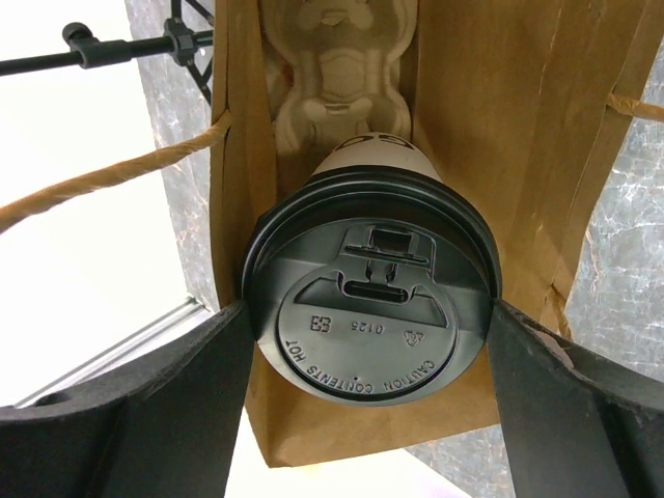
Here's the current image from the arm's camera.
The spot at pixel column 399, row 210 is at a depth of 13 cm.
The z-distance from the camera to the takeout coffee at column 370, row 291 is 14 cm.
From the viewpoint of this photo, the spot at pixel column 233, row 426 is 12 cm away.
